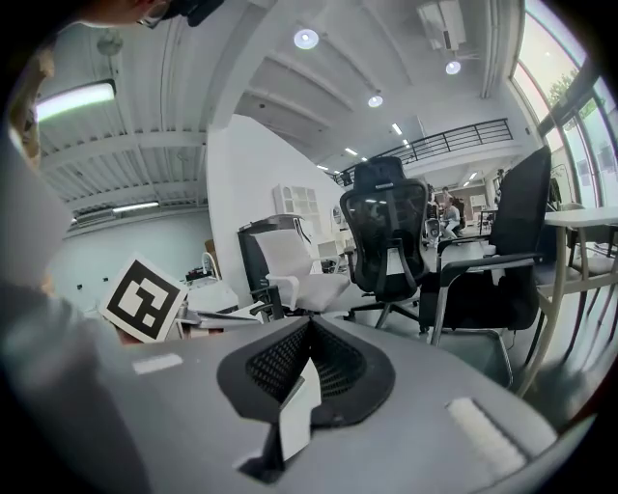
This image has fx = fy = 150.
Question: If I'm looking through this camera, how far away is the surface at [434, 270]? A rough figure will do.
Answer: Looks like 0.7m.

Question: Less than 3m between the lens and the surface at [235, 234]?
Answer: yep

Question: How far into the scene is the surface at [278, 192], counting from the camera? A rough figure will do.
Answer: Looks like 2.7m.

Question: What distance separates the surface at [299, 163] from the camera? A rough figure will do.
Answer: That's 3.3m.

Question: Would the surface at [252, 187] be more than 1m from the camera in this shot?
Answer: yep

